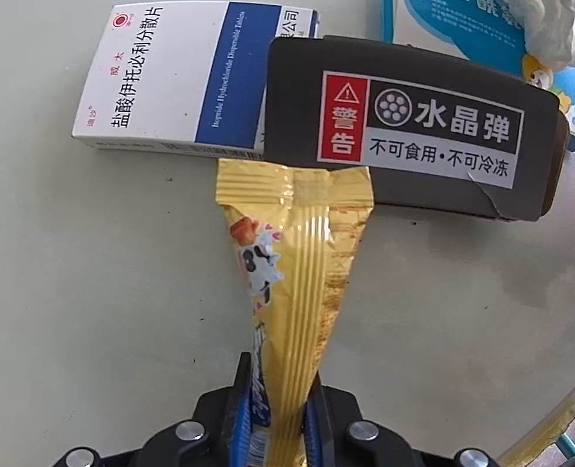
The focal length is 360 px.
From where the camera sits, does the spot at (373,0) lie nearer than the spot at (294,186)? Reply YES or NO.
NO

Who's closer to the camera, the snack wrapper seen at (292,299) or the spot at (62,181)?
The snack wrapper seen at (292,299)

the camera and the black box seen at (408,137) more than 5cm apart? Reply YES or NO.
YES

I'm checking: the spot at (190,40) further than 20cm from the camera? Reply YES or NO.
NO

Work out how far the spot at (251,21) is from the camera's viewpoint.
11.5cm

Checking: how far is the spot at (284,230) from my camera right now?
8.5cm

How far apart are the black box seen at (408,137) and the snack wrapper seen at (292,299) in real space, point to point?
6.1cm

What's the depth to the spot at (83,226)?
13.4cm

